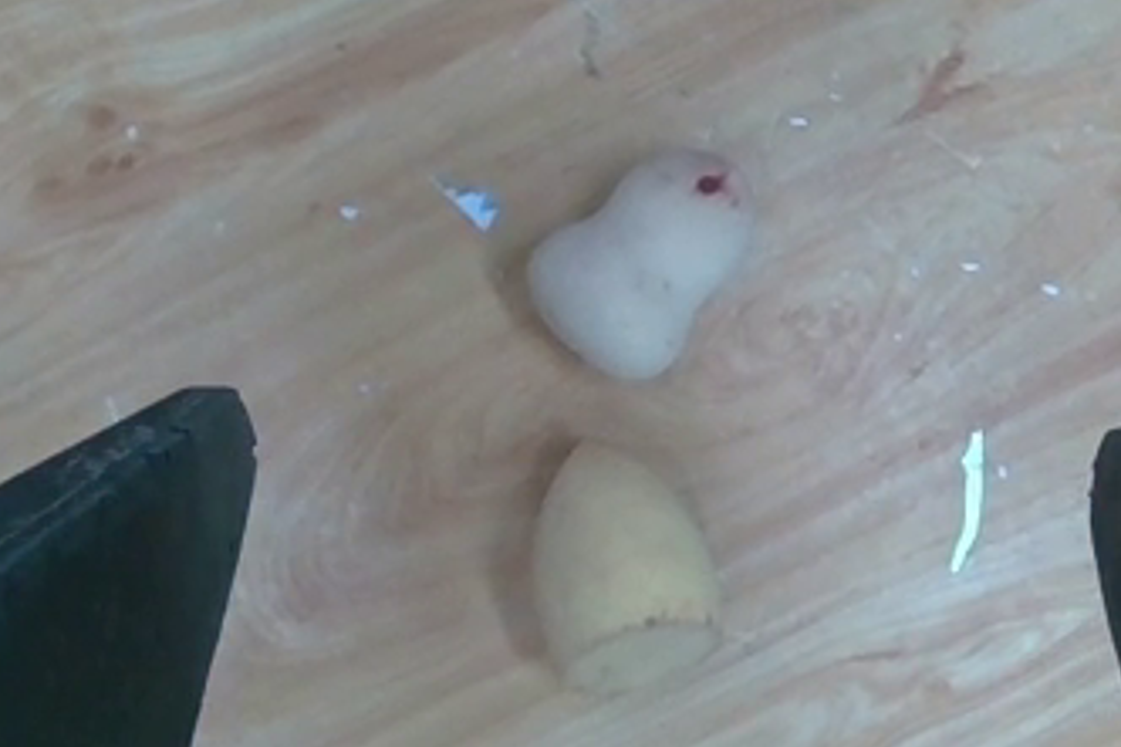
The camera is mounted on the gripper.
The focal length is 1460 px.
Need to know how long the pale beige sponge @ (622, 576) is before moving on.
About 53 mm.

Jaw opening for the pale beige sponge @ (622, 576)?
Best guess: 37 mm.

